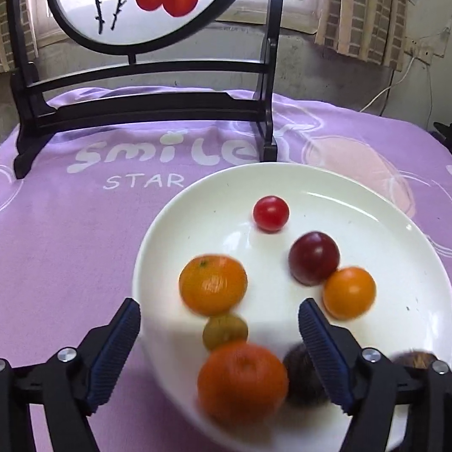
- If you stood behind the camera looking the way it points, which hand would be on the side of the dark fruit at pixel (313, 254): right or left?
- Right
- If a level laser beam moves upward across the image from its bottom, which of the tangerine at pixel (242, 383) or the dark fruit at pixel (313, 254) does it cross first?
- The tangerine
- With a gradient filter shading the upper part of the frame, which of the dark fruit at pixel (313, 254) or the tangerine at pixel (242, 383) receives heavier shading?
- The dark fruit
- Suppose the tangerine at pixel (242, 383) is moved to where the dark fruit at pixel (313, 254) now sits. Which way does it go in the image, right or left?
- Right
